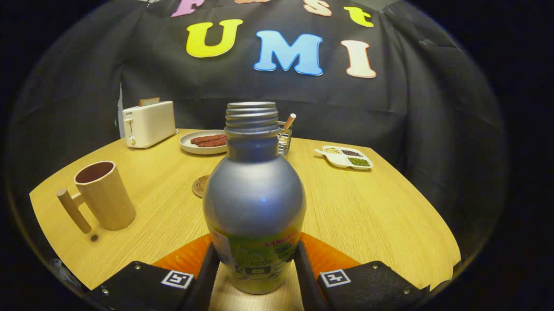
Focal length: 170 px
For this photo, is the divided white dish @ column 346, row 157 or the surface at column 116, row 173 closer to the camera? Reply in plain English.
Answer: Between the divided white dish @ column 346, row 157 and the surface at column 116, row 173, the one that comes first in depth is the surface at column 116, row 173.
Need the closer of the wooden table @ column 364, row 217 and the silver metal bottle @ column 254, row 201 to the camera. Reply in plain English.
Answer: Between the wooden table @ column 364, row 217 and the silver metal bottle @ column 254, row 201, the one more in the foreground is the silver metal bottle.
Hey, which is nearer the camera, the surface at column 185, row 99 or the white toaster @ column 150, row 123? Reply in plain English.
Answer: Depth-wise, of the surface at column 185, row 99 and the white toaster @ column 150, row 123, the nearer is the white toaster @ column 150, row 123.
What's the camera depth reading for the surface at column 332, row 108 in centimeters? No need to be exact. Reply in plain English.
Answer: The camera is separated from the surface at column 332, row 108 by 70 cm.
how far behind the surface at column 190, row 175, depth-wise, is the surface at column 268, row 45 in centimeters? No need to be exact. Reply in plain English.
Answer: Along the optical axis, the surface at column 268, row 45 is offset behind the surface at column 190, row 175 by 31 cm.
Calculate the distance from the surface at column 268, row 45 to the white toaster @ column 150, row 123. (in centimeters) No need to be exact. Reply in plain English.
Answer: The surface at column 268, row 45 and the white toaster @ column 150, row 123 are 63 cm apart.
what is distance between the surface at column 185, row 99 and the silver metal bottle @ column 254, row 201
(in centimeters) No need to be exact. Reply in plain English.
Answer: A straight line from the surface at column 185, row 99 to the silver metal bottle @ column 254, row 201 would be 89 cm long.
